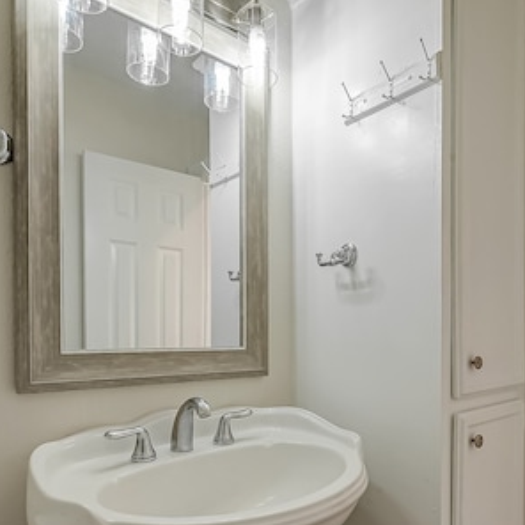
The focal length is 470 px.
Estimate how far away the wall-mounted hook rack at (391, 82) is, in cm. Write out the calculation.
Edge pixels: (344, 105), (442, 53)
True size ≈ 26.3 cm
Apparent size = sqrt((442 - 344)^2 + (105 - 53)^2) = 111 px
Depth = focal length * true size / apparent size = 470 * 26.3 / 111 = 111.4 cm
